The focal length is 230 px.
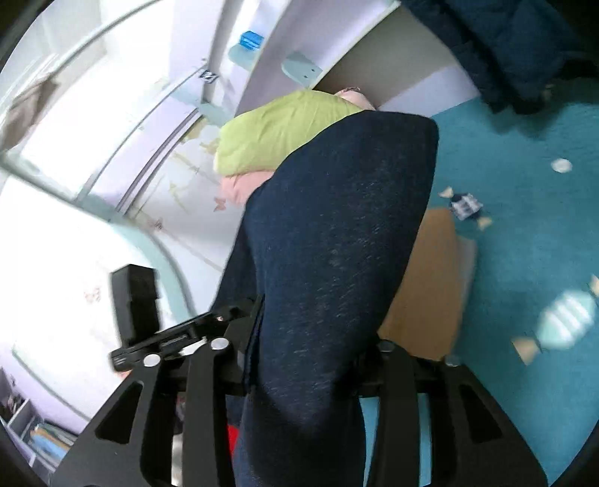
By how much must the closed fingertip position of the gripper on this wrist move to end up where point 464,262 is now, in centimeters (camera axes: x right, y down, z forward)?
(30.3, -0.6, 21.5)

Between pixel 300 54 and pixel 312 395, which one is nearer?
pixel 312 395

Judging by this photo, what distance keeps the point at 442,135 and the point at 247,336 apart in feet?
2.94

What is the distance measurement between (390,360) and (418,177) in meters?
0.07

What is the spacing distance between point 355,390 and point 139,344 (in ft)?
0.57

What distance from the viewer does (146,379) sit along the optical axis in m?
0.05

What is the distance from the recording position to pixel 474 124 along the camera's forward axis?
51.2 centimetres

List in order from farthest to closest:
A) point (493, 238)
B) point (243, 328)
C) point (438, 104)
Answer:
point (438, 104), point (493, 238), point (243, 328)

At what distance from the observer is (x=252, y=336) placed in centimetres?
8.4

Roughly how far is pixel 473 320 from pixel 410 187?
0.37m

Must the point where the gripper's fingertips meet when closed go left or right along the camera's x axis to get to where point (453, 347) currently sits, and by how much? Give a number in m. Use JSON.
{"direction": "right", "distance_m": 0.258}

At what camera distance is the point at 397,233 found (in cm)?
7.6

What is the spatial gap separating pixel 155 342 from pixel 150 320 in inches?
1.01

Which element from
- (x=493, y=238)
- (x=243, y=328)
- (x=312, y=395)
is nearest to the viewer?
(x=312, y=395)

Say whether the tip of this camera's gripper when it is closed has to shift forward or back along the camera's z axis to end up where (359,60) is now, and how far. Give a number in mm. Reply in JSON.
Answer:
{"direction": "forward", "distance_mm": 501}

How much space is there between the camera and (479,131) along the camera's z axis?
48.9cm

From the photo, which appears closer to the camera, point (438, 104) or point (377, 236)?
point (377, 236)

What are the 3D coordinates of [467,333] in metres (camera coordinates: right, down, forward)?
(0.282, 0.148, 0.290)

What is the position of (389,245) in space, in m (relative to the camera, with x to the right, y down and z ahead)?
(0.031, 0.000, 0.076)

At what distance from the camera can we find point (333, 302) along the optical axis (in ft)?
0.25

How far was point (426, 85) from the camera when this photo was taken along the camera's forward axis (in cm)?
59.6

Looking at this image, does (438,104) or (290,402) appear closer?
(290,402)

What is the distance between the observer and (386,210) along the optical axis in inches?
3.05

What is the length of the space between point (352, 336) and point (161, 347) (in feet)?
0.55

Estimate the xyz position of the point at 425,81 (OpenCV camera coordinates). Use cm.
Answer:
(46.1, -59.8, 58.7)

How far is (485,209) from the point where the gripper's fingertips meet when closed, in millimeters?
531

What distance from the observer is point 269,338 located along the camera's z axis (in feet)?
0.27
